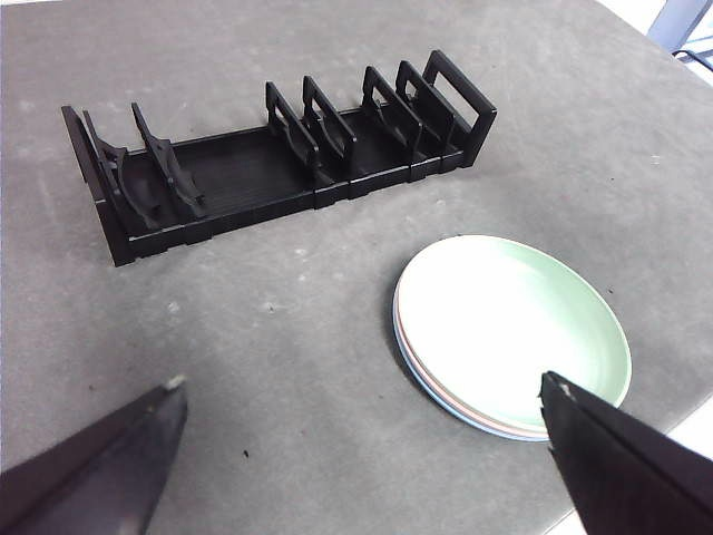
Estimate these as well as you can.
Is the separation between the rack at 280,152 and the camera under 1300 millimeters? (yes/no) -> yes
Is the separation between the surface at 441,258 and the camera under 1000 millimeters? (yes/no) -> yes
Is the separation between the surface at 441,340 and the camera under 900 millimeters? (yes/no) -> yes
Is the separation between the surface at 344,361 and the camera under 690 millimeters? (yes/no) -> yes
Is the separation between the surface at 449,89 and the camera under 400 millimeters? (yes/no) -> no
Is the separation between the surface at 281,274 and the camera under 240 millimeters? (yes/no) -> no
